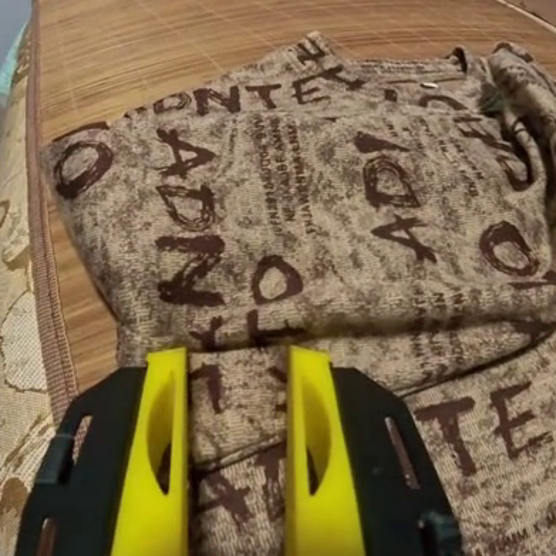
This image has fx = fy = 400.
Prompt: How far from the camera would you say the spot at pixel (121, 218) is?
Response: Roughly 0.202 m.

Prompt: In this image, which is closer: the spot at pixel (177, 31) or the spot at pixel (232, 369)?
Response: The spot at pixel (232, 369).

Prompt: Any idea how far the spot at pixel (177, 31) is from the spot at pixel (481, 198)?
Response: Roughly 0.447 m.

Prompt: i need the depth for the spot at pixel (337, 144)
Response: Roughly 0.244 m.

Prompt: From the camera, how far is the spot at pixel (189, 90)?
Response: Roughly 0.332 m.

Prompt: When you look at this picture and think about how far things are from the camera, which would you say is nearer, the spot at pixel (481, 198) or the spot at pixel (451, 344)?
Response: The spot at pixel (451, 344).

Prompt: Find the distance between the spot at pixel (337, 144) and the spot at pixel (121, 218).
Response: Roughly 0.134 m.

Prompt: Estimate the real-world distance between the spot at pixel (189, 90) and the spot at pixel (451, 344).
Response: Roughly 0.289 m.

